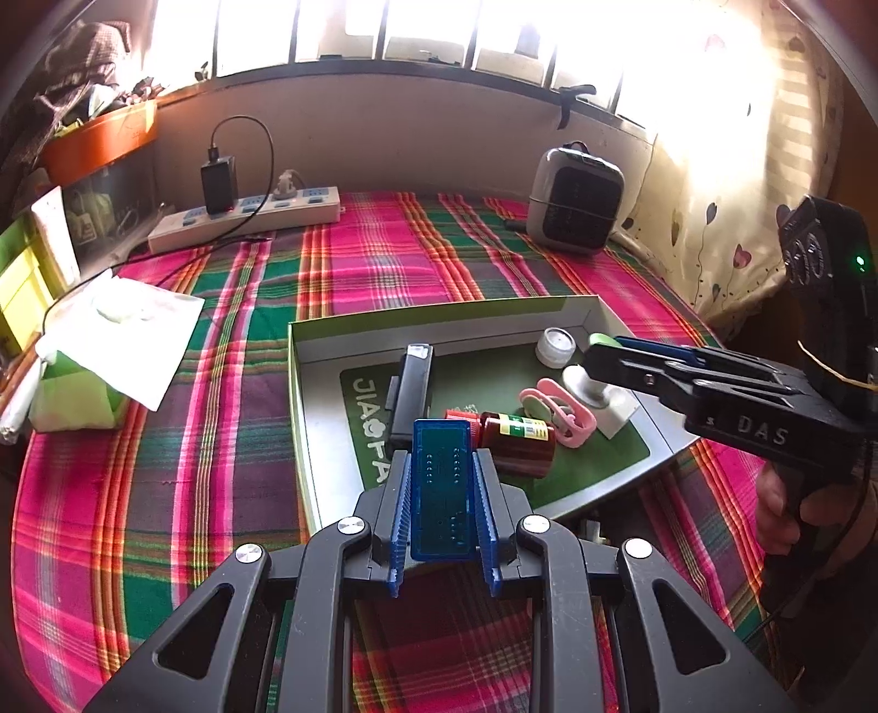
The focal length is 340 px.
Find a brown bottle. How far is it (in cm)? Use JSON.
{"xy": [519, 447], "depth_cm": 15.7}
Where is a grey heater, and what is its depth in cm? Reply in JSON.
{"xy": [577, 203], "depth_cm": 35.2}
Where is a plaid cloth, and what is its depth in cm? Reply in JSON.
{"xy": [220, 439], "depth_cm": 16.6}
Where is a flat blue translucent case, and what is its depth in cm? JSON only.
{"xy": [442, 494], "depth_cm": 11.2}
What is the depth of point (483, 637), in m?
0.12
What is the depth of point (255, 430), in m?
0.17
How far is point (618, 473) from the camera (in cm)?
18.8
